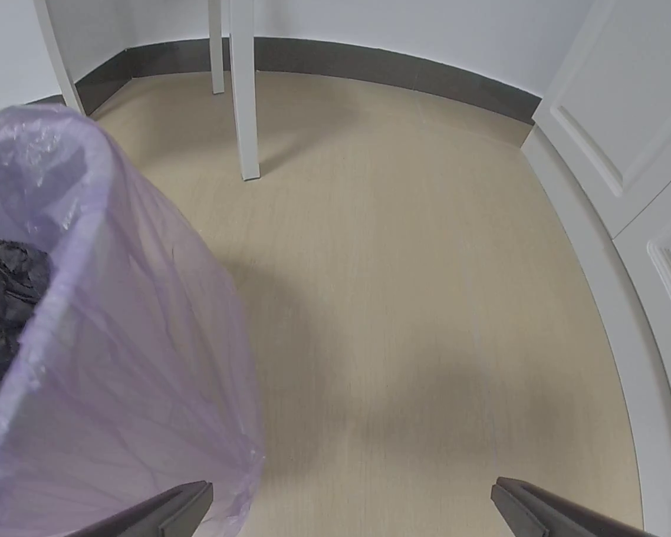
the spot at pixel (598, 174) depth from viewpoint: 42.3cm
distance camera to the spot at pixel (527, 519): 5.7cm
depth at the spot at pixel (401, 135): 62.1cm
the spot at pixel (501, 362) distance from lens: 33.1cm
the spot at pixel (552, 271) distance from viewpoint: 44.3cm
estimated depth of the spot at pixel (407, 259): 41.2cm
